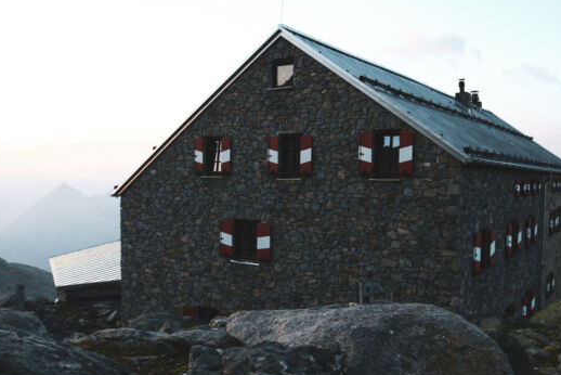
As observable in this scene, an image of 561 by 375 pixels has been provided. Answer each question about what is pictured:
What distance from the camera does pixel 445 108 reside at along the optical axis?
1632 centimetres

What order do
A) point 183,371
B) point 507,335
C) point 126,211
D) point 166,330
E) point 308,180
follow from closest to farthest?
point 183,371, point 507,335, point 166,330, point 308,180, point 126,211

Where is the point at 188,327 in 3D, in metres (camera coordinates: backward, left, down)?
(-12.35, 2.38, 3.65)

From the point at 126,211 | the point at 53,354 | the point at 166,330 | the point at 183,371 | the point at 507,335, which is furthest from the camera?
the point at 126,211

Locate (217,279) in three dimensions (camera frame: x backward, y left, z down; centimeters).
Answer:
(-1372, 183, 265)

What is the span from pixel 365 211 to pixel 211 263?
5.07 m

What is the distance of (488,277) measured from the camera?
11.9m

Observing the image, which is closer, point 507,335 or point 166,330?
point 507,335

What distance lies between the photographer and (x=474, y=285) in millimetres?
10991

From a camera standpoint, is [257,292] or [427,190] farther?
[257,292]

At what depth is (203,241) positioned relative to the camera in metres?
14.0

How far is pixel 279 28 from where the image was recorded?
12.6 meters

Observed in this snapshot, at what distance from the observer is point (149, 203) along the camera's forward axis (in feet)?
49.5

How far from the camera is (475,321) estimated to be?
1118 centimetres

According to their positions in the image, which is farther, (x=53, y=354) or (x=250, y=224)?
(x=250, y=224)

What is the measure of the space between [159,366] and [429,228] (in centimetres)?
741

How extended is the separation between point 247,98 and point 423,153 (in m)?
5.29

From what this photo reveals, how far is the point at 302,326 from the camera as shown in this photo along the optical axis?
4723 mm

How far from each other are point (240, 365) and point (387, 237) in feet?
25.7

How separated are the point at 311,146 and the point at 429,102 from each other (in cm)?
548

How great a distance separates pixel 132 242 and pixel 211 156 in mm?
4040

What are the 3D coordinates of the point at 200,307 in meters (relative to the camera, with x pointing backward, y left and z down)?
(-14.09, 2.36, 3.56)

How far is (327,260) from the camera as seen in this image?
1188cm
